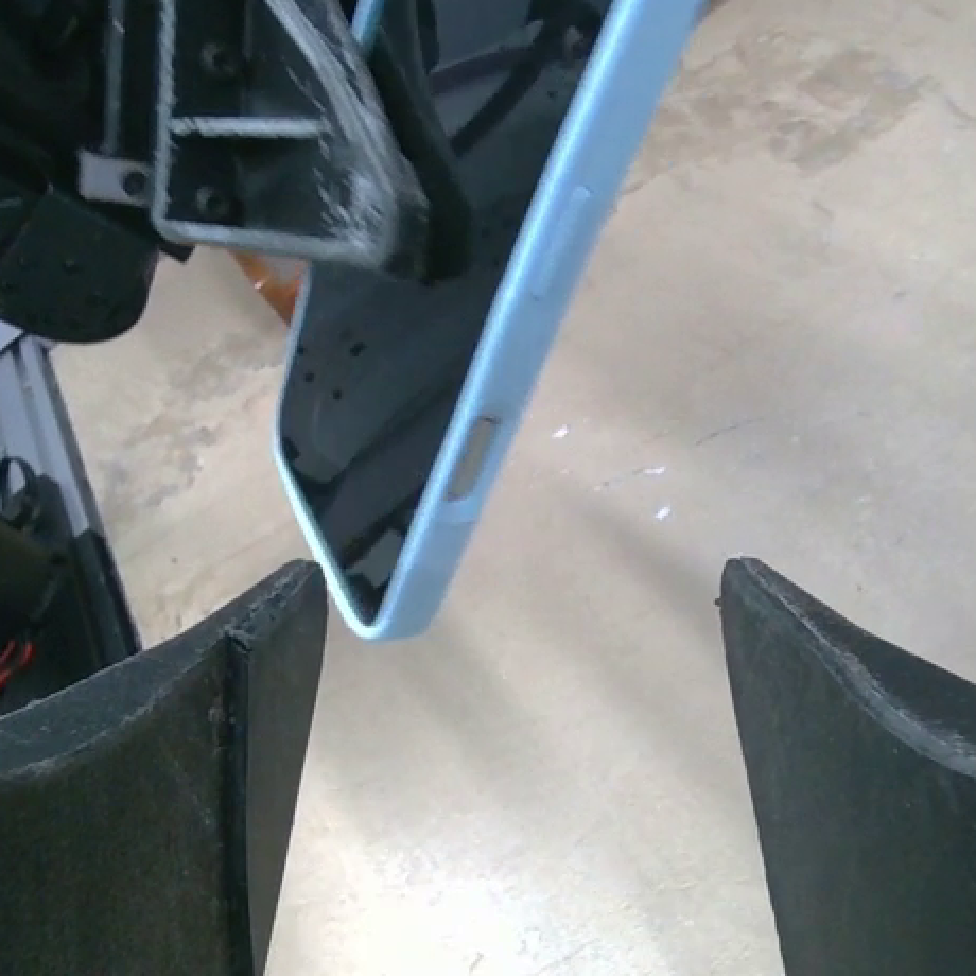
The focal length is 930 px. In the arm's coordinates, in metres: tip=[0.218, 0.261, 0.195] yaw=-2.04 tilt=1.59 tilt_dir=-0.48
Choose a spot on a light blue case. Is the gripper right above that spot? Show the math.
Light blue case: pixel (656, 11)
Spot straight below the gripper: (785, 884)
Offset right in the image: about 0.047 m (measured parallel to the ground, though from here the point appears left of the landing spot)
Offset up in the image: about 0.034 m
Image right, in the arm's axes = (cos(yaw), sin(yaw)) = (cos(-2.04), sin(-2.04)) = (-0.452, -0.892)
Image up, in the arm's axes = (-sin(yaw), cos(yaw)) = (0.892, -0.452)
Move = offset right * image right + offset up * image up = 0.047 * (-0.452, -0.892) + 0.034 * (0.892, -0.452) = (0.009, -0.057) m
New position = tip + move = (0.218, 0.261) + (0.009, -0.057) = (0.227, 0.204) m
Distance to move = sqrt(0.009^2 + (-0.057)^2) = 0.058 m
Lined up (within 0.02 m)? 0.058 >= 0.02, so no
